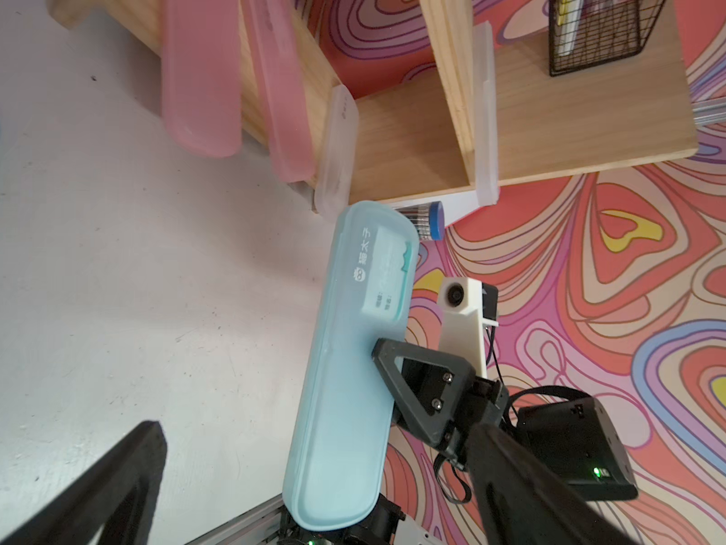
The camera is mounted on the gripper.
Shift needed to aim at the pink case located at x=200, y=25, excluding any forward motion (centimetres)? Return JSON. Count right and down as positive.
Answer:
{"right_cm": -11.0, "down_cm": -14.6}
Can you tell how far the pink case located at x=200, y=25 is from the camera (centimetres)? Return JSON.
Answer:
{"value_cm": 27.0}
